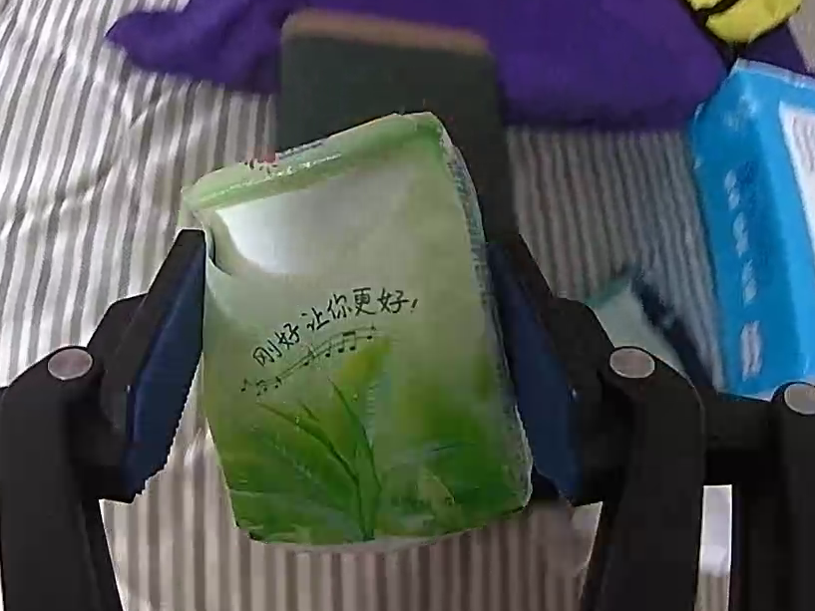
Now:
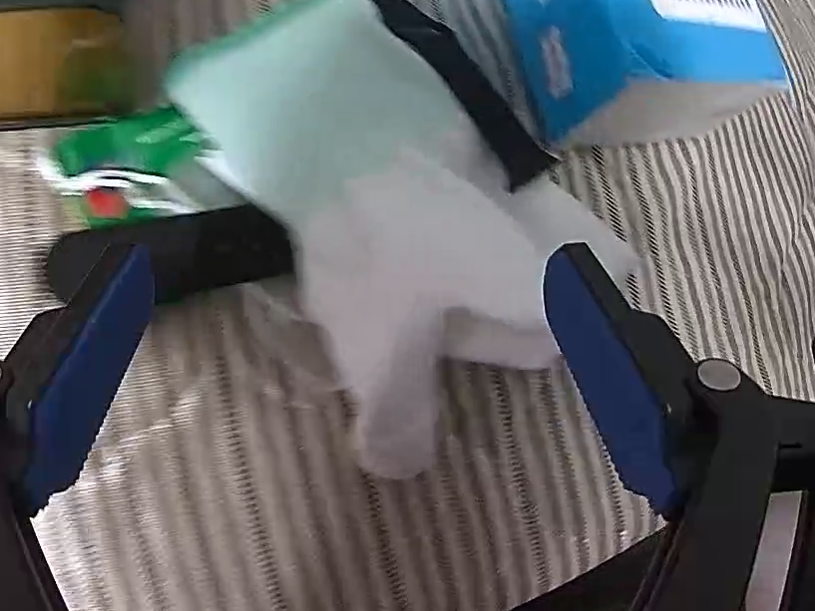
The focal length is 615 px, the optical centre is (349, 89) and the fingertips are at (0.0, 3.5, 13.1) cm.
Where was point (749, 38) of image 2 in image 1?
out of view
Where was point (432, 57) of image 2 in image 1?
[675, 347]
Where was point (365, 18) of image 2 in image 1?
[637, 316]
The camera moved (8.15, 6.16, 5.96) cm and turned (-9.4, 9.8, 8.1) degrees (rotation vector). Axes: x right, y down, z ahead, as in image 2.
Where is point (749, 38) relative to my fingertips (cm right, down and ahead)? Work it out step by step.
Same point in image 1: out of view, so can't triangulate
Depth by eye ~ 17.9 cm
Right of the camera ~ 13.8 cm
Down from the camera ~ -1.8 cm
Offset = (right, down, depth) - fingertips = (13.8, -1.8, 17.9) - (0.0, 3.5, 13.1) = (13.8, -5.3, 4.8) cm
Would the fingertips close on that exact spot? no
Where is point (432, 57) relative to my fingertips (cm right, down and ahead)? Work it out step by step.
Same point in image 1: (675, 347)
Lens distortion: too large to triangulate
Depth by eye ~ 18.9 cm
Right of the camera = (x - centre x) * depth / focal length = (432 - 349) * 18.9 / 615 = 2.6 cm
Down from the camera = (y - centre y) * depth / focal length = (57 - 89) * 18.9 / 615 = -1.0 cm
Offset = (right, down, depth) - fingertips = (2.6, -1.0, 18.9) - (0.0, 3.5, 13.1) = (2.6, -4.5, 5.8) cm
Would the fingertips close on that exact spot? no
